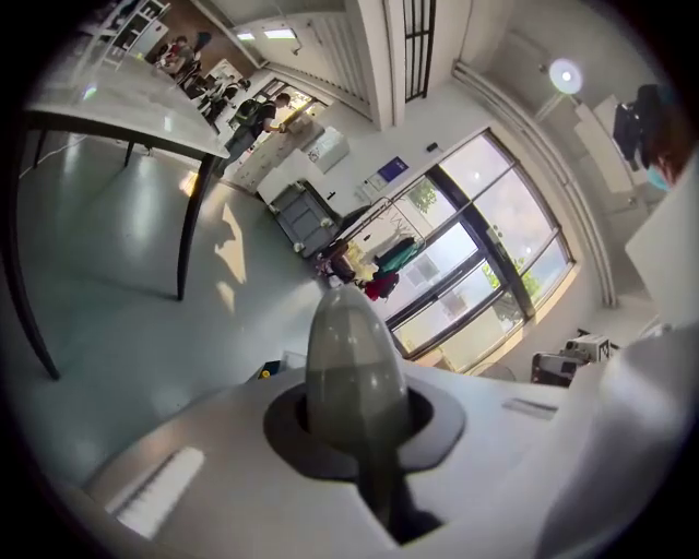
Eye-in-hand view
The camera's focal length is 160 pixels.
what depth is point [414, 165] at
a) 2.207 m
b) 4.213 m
a) 2.207 m
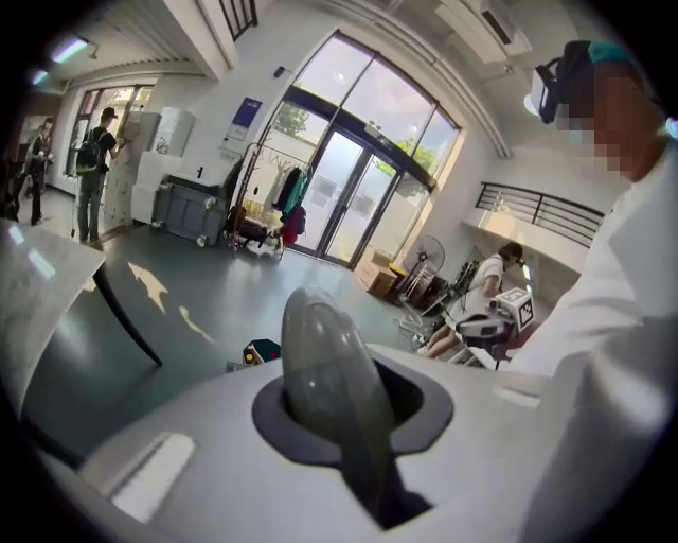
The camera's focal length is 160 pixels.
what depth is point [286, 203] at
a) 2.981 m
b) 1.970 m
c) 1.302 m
b) 1.970 m
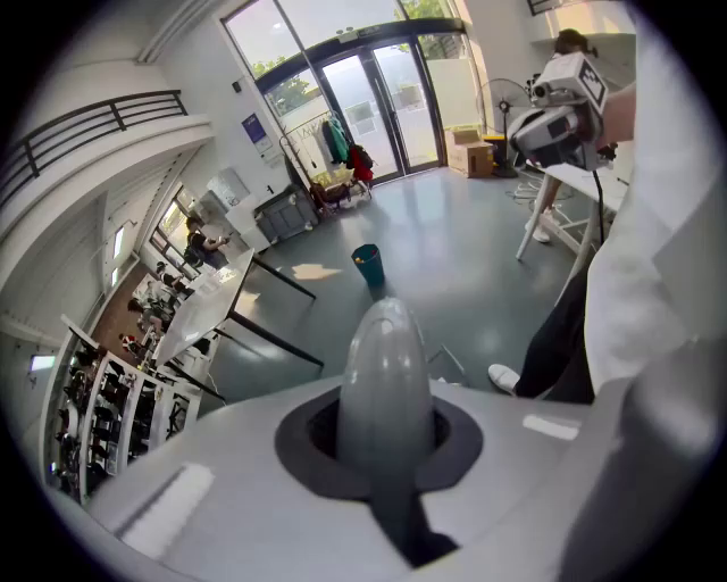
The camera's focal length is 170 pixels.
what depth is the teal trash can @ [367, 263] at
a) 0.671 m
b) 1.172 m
b) 1.172 m
